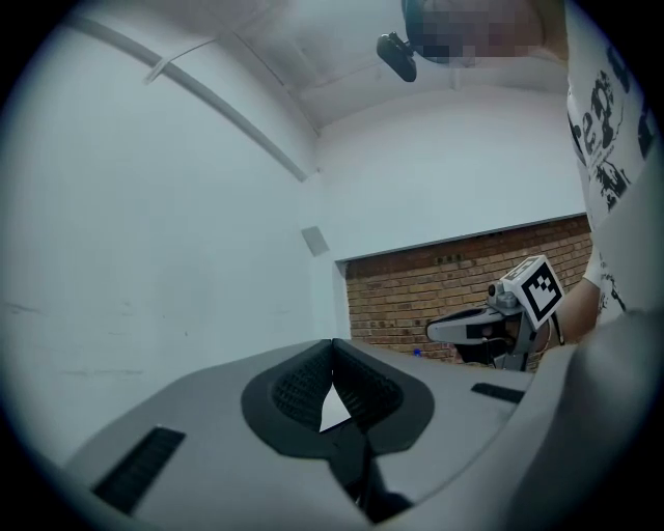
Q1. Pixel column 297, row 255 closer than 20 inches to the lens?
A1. Nope.

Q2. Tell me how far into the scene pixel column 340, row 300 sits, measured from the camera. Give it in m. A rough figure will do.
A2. The depth is 1.33 metres.

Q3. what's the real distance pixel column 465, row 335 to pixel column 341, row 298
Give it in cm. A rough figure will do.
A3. Roughly 121 centimetres in a straight line.

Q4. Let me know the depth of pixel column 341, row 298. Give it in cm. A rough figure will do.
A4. Close to 135 centimetres.

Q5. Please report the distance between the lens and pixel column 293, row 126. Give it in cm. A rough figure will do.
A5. I'd say 128 centimetres.

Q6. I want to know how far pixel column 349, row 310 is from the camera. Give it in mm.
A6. Roughly 1406 millimetres from the viewpoint.

